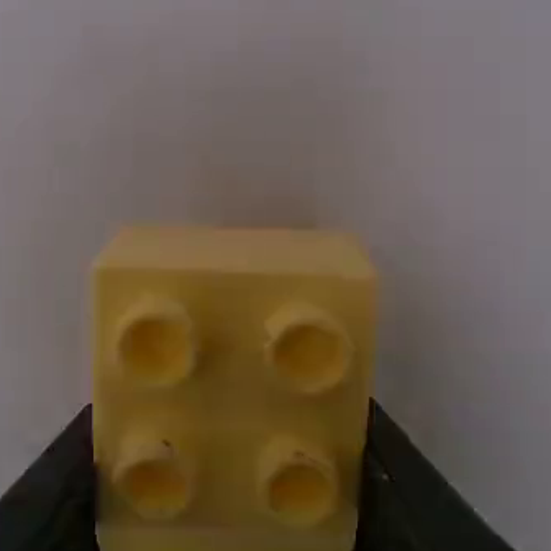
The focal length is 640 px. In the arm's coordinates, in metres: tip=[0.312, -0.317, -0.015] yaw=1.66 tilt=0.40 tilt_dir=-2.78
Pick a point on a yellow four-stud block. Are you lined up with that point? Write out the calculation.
Yellow four-stud block: pixel (232, 409)
Spot straight below the gripper: (228, 432)
Gap right in the image ≈ 0.002 m
Gap up in the image ≈ 0.013 m
Image right, in the arm's axes = (cos(yaw), sin(yaw)) = (cos(1.66), sin(1.66)) = (-0.089, 0.996)
Image up, in the arm's axes = (-sin(yaw), cos(yaw)) = (-0.996, -0.089)
Move = gap right · image right + gap up · image up = 0.002 · (-0.089, 0.996) + 0.013 · (-0.996, -0.089) = (-0.013, 0.001) m
Target = tip + move = (0.312, -0.317) + (-0.013, 0.001) = (0.299, -0.316) m
Length of the move = √((-0.013)² + 0.001²) = 0.013 m
Lined up (within 0.02 m)? 0.013 < 0.02, so yes
